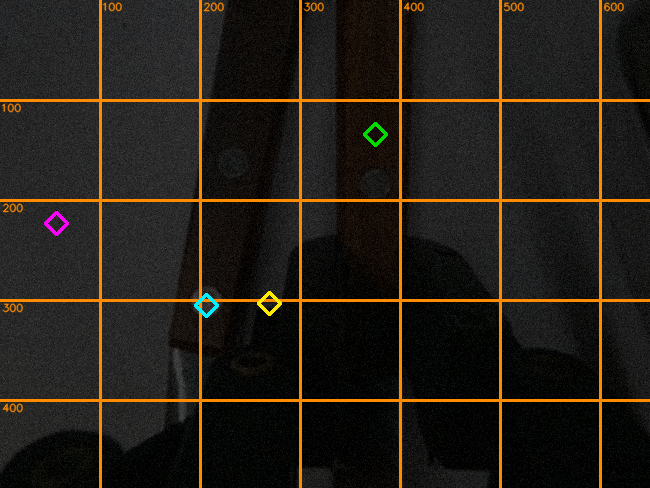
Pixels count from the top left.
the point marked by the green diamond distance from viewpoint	85 millimeters
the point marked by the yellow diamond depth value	105 millimeters
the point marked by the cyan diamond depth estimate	98 millimeters
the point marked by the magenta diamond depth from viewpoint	107 millimeters
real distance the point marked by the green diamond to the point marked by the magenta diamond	69 millimeters
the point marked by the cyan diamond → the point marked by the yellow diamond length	13 millimeters
